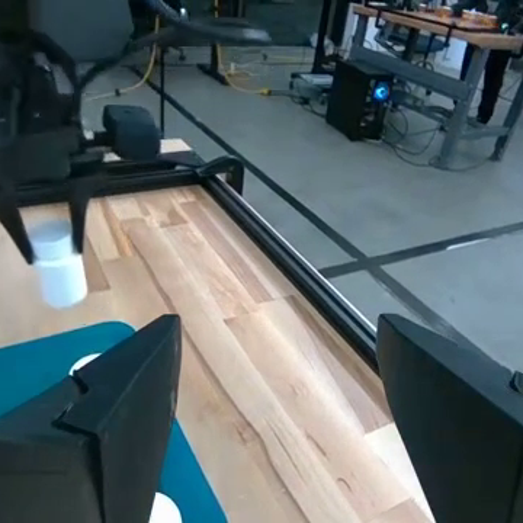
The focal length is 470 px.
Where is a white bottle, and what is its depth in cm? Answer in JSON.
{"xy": [60, 262], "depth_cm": 38.1}
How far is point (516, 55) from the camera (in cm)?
308.6
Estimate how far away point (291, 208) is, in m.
2.598
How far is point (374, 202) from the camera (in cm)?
274.4
